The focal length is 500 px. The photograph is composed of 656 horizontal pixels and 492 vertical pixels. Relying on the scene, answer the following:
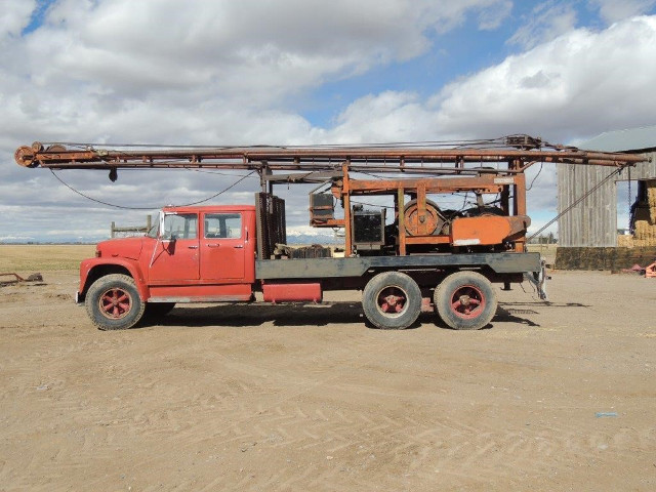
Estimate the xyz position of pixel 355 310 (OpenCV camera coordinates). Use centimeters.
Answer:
(66, 156, 1231)

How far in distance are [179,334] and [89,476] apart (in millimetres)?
5567

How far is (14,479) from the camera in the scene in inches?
150

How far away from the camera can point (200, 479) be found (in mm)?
3732

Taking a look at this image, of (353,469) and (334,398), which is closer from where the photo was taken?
(353,469)

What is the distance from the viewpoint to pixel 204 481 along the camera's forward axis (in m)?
3.70

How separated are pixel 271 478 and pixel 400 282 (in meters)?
6.08

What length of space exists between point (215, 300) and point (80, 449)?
209 inches

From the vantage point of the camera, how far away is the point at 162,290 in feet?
32.0

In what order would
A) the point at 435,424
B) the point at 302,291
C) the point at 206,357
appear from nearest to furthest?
the point at 435,424 → the point at 206,357 → the point at 302,291

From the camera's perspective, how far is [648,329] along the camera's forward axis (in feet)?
29.8

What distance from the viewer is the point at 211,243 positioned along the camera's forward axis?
9.70m

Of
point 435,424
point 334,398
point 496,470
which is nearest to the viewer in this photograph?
point 496,470

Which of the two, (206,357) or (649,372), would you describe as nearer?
(649,372)

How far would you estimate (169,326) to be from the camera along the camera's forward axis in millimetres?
10258

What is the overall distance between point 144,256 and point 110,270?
0.87m

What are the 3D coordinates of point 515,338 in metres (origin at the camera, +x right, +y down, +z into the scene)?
(3.13, 1.55, 8.45)

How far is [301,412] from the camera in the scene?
5.08 metres

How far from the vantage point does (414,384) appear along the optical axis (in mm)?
5973

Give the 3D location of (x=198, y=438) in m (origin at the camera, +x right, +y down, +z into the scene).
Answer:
(-1.15, 1.70, 4.47)

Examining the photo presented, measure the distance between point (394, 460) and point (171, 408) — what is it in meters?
2.52

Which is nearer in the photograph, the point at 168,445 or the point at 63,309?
the point at 168,445

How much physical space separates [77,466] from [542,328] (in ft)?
26.2
